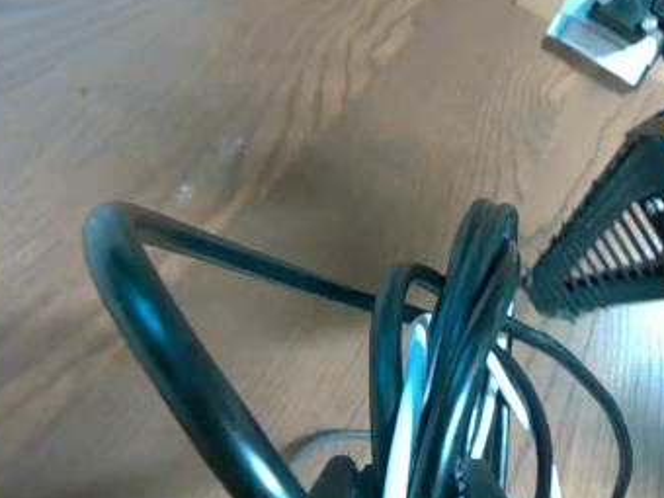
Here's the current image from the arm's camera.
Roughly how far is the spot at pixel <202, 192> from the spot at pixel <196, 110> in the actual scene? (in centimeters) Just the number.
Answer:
8.9
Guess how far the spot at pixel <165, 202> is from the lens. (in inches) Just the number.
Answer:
18.0
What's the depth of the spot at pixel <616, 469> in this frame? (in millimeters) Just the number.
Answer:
402
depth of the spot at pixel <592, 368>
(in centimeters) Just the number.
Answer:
45.4
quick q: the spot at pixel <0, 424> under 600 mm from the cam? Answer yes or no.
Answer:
yes
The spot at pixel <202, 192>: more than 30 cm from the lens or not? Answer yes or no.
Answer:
yes
